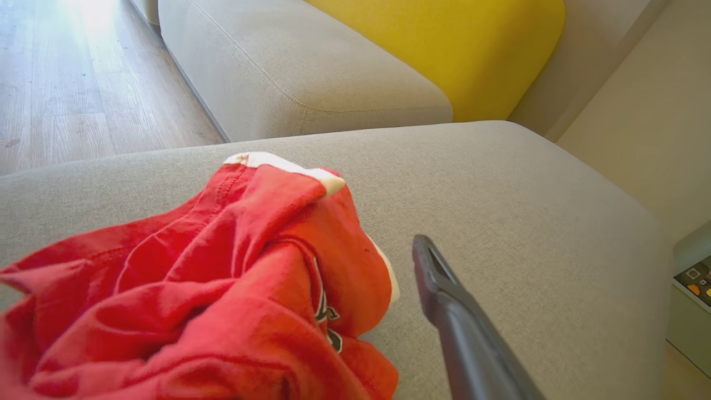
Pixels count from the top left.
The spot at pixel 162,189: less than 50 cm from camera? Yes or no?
Yes

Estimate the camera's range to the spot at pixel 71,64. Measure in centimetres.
101.1 cm

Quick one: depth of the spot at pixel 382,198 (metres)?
0.305 m

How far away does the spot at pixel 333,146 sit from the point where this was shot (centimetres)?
36.7 cm

